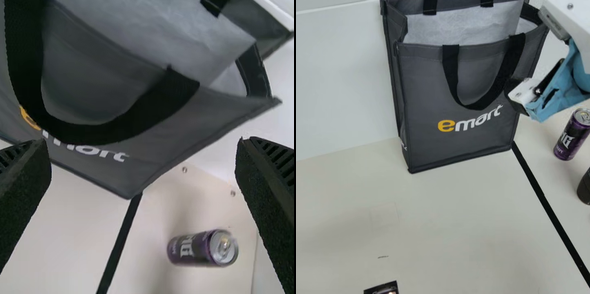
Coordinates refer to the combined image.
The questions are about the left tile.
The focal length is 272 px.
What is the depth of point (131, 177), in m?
0.45
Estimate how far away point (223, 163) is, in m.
0.61
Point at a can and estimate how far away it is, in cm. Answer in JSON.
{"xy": [202, 248], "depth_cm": 43.1}
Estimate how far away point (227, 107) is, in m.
0.24
